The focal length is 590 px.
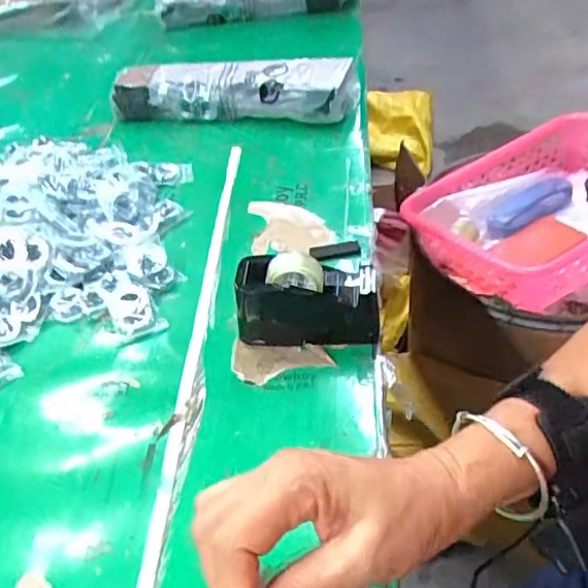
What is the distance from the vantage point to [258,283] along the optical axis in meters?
0.454

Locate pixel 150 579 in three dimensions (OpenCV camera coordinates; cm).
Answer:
(-9.1, 18.0, 37.2)

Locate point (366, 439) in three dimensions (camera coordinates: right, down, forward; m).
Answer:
(0.052, 0.105, 0.424)

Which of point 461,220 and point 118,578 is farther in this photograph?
point 461,220

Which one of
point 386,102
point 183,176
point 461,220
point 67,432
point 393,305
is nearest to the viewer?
point 67,432

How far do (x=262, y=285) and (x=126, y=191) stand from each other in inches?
9.49

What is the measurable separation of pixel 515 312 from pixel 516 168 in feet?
0.913

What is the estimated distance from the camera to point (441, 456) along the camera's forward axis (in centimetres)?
31.0

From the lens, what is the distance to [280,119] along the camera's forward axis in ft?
2.339

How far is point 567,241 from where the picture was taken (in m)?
0.778

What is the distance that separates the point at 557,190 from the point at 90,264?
64.9 centimetres

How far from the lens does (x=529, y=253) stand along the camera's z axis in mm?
748

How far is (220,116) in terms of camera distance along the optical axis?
0.739 meters

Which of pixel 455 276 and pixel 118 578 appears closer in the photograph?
pixel 118 578

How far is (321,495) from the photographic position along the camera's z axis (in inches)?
10.77

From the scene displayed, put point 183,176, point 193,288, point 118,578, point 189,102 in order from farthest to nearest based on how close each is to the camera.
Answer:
point 189,102
point 183,176
point 193,288
point 118,578

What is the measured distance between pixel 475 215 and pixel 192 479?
0.572 meters

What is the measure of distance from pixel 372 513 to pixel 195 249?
36.5 cm

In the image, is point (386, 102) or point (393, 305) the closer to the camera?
point (393, 305)

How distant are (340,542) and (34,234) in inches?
16.81

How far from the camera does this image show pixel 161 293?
0.543 m

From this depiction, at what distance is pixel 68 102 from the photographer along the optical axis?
0.788m

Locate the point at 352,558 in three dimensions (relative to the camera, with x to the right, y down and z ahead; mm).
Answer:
(26, 120, 268)
